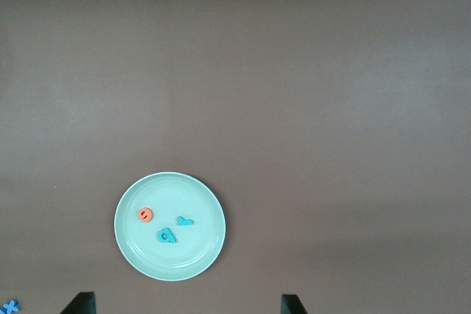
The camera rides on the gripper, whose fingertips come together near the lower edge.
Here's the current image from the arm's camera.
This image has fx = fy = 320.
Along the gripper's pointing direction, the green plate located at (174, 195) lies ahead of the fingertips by 16.1in.
